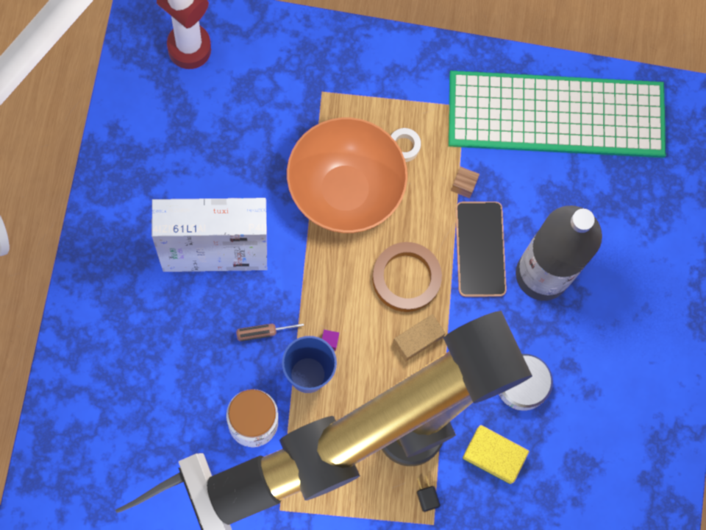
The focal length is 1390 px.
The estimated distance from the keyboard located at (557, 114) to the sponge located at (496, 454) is 0.57 meters.
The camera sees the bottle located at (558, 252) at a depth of 2.00 meters.
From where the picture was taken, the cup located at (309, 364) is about 2.18 meters away.
